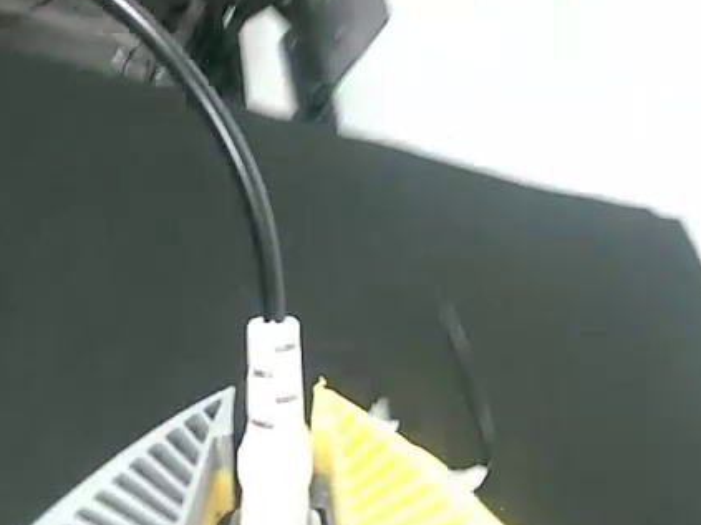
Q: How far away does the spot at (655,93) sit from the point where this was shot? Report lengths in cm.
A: 84.1
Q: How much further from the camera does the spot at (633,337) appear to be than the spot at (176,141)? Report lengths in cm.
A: 15.5
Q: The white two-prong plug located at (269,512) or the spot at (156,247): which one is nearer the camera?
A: white two-prong plug located at (269,512)
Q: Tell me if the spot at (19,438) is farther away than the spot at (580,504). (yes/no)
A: no
